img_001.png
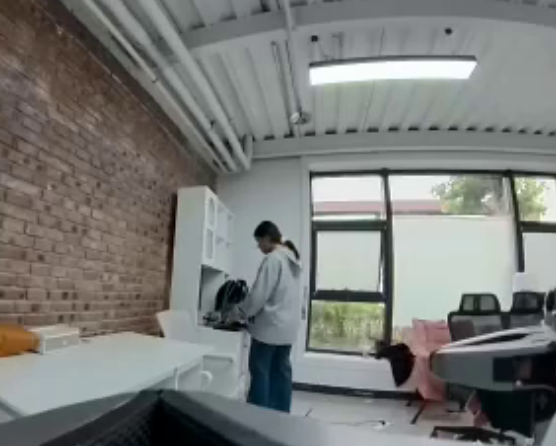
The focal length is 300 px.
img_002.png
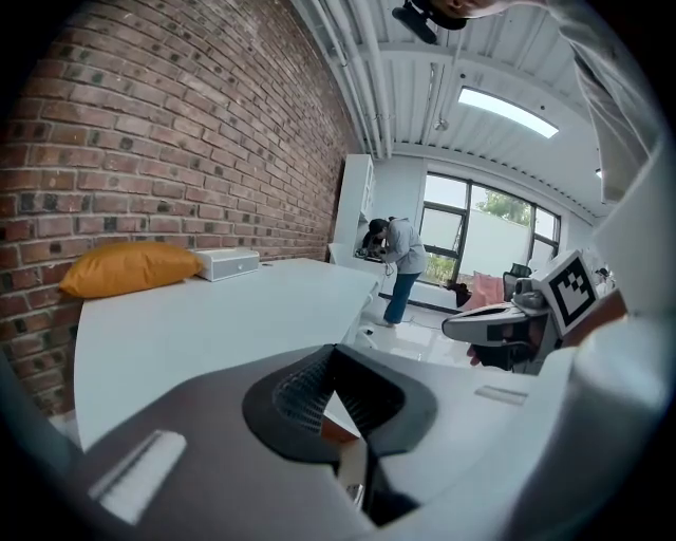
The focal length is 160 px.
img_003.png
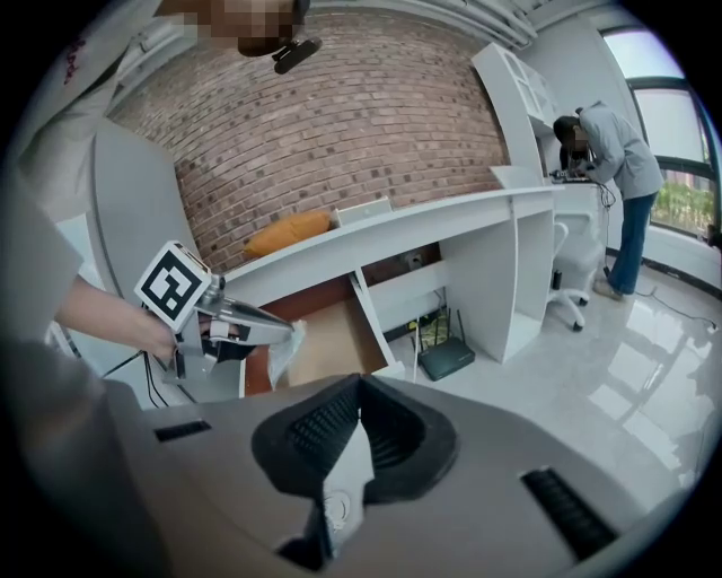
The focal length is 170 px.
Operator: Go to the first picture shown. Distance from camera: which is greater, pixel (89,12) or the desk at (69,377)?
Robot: pixel (89,12)
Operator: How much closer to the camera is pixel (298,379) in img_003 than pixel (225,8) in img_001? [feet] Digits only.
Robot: 5.0
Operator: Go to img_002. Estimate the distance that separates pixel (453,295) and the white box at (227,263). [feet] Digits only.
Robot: 10.6
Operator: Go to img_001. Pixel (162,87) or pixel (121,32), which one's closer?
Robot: pixel (121,32)
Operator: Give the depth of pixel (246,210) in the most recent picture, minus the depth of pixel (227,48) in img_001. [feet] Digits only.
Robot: -4.3
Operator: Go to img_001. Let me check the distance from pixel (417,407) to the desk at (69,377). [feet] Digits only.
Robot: 10.5
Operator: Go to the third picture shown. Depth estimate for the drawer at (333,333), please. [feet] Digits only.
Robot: 1.4
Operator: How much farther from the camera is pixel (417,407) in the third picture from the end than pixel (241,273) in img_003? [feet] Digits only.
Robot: 8.3
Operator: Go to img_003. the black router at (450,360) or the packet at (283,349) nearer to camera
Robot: packet
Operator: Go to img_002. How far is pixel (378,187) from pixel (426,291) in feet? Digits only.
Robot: 6.8
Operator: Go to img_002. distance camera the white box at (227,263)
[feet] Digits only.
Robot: 1.6
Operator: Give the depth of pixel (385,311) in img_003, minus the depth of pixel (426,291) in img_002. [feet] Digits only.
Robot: -5.5
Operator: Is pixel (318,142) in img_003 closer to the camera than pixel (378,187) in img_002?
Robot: yes
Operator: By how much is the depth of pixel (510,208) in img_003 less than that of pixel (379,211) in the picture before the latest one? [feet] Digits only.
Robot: 7.7
